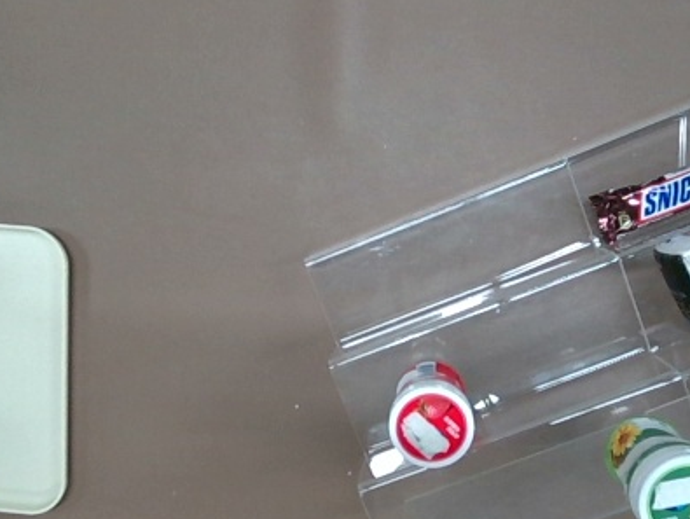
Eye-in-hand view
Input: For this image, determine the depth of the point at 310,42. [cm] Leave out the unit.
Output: 57.2
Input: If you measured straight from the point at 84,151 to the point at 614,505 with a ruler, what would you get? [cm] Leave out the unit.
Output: 50.1
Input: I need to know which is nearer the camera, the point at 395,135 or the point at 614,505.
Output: point at 614,505
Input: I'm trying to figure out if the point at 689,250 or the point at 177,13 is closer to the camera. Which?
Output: point at 689,250
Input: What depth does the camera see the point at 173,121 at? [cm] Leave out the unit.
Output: 59.2
